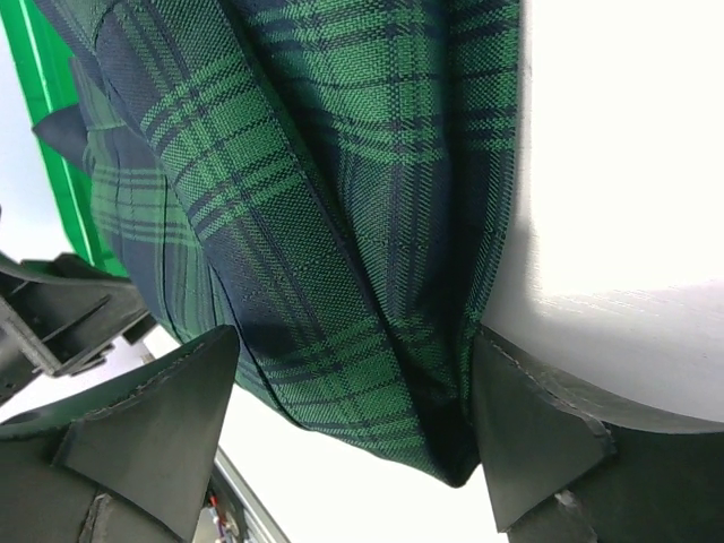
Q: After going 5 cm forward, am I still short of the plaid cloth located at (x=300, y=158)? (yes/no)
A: no
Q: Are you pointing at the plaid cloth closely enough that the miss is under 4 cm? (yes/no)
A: no
